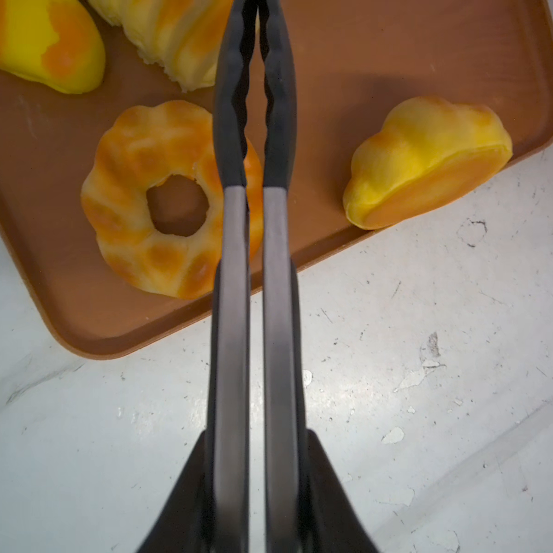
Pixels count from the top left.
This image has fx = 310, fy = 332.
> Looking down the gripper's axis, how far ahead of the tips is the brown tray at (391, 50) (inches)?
approx. 7.5in
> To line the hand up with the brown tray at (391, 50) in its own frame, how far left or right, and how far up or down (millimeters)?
right by 94mm and up by 119mm
